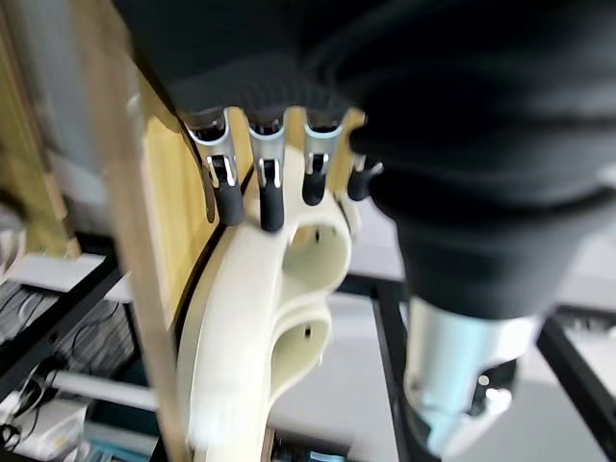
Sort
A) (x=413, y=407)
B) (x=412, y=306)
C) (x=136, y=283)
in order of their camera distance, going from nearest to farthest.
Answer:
(x=412, y=306) → (x=413, y=407) → (x=136, y=283)

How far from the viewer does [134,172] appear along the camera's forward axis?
0.10 meters

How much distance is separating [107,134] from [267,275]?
9.2cm

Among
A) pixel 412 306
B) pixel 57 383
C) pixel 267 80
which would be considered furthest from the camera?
pixel 57 383

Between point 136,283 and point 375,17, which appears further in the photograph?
point 136,283

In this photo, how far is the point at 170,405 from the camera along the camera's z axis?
0.446 ft

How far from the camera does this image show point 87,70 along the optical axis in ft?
0.32

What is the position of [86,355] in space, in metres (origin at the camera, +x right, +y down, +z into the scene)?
(-0.849, 0.392, 1.113)

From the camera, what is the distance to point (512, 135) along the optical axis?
0.131 feet

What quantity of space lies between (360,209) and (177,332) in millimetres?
262

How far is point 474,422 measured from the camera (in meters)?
0.10

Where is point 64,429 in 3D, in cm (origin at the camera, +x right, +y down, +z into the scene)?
(-75.7, 54.4, 89.9)

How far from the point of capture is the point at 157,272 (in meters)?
0.13

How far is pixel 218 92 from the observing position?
0.07 m

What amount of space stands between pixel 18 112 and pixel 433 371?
1.379 ft

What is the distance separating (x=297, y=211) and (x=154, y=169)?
97 mm

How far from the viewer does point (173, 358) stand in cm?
14.6

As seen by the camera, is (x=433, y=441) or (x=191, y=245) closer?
(x=433, y=441)

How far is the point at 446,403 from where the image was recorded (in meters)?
0.10

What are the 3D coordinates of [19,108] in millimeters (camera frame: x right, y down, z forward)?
(-289, -139, 287)

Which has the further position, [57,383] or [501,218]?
[57,383]

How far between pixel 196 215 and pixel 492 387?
0.425 feet

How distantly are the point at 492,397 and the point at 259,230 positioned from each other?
5.11 inches
